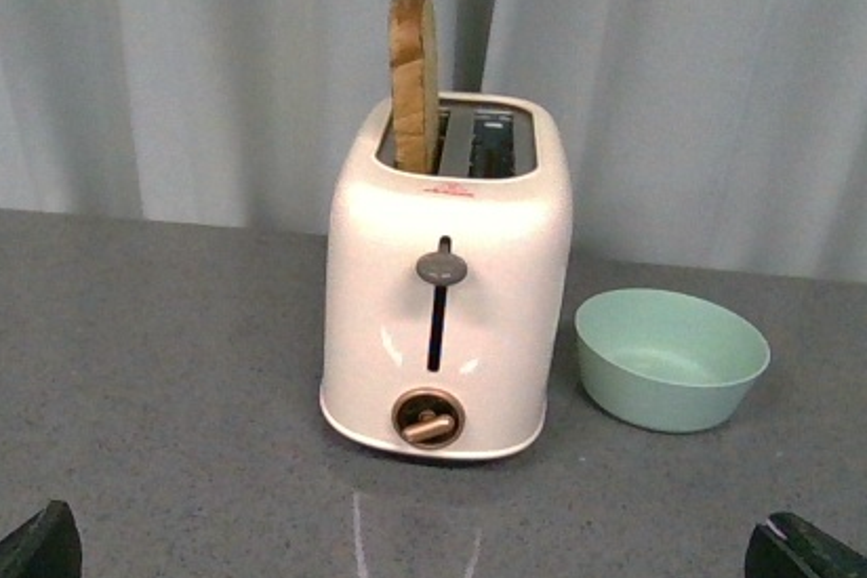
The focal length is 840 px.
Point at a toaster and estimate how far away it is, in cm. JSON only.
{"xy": [447, 259], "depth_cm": 39.2}
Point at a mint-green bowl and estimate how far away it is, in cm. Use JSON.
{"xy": [672, 360], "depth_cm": 58.5}
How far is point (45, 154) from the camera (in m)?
0.77
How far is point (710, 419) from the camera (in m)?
0.51
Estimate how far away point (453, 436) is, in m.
0.45
